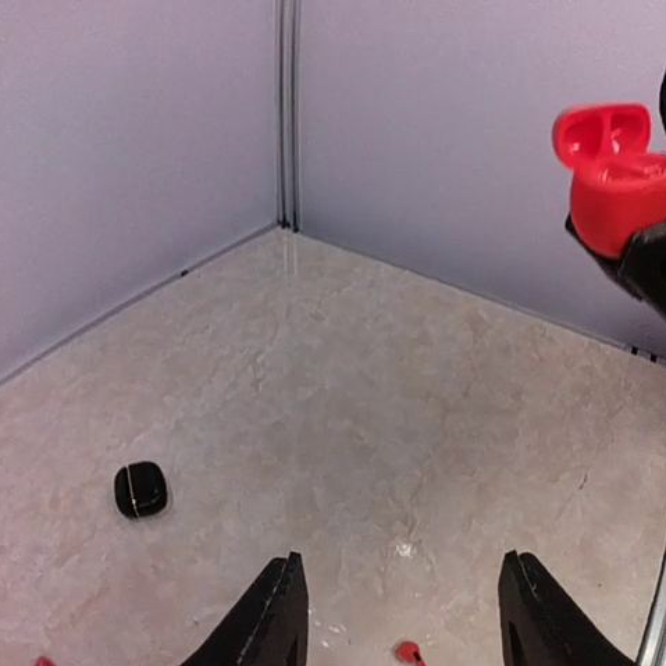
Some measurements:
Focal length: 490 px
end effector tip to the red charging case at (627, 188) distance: 12.1 cm
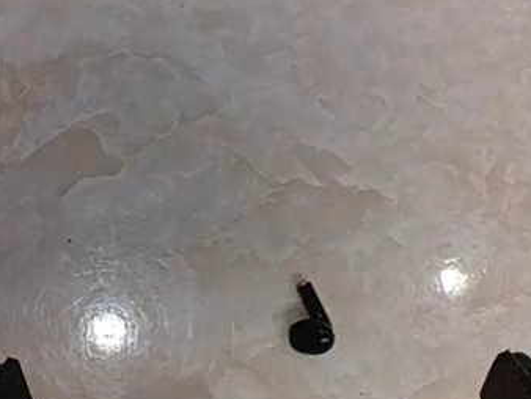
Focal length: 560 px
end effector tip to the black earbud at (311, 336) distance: 12.6 cm
